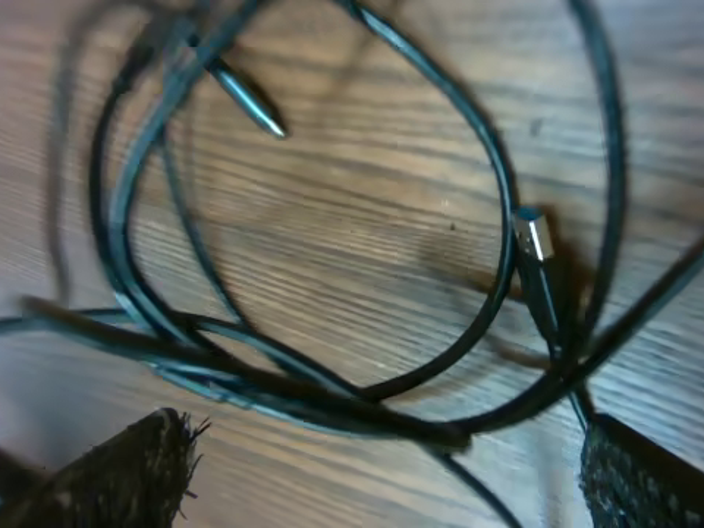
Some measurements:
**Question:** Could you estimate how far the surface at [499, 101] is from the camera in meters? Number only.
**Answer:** 0.133

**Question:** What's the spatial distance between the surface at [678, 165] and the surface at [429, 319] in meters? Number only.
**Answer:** 0.091

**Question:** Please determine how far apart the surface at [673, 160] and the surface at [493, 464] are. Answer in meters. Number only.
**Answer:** 0.122

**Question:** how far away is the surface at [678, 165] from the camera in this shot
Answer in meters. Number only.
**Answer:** 0.114

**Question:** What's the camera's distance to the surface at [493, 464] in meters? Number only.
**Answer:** 0.174

